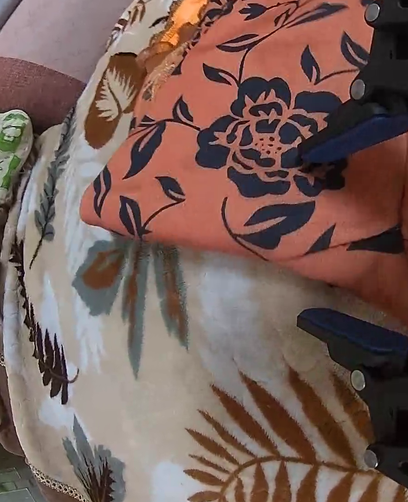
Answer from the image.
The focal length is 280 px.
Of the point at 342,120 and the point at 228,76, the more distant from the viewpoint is the point at 228,76.
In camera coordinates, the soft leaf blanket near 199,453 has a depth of 5.6 in.
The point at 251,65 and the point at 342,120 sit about 3.4 in from each other.
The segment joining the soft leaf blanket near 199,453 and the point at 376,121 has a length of 7.4 in.
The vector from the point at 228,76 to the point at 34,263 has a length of 11.1 in.
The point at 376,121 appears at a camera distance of 2.5 in.
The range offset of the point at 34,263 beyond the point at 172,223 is 6.0 in.
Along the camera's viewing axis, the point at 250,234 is 4.6 in out.
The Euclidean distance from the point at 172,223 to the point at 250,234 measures 1.6 in.
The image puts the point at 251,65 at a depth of 5.3 in.
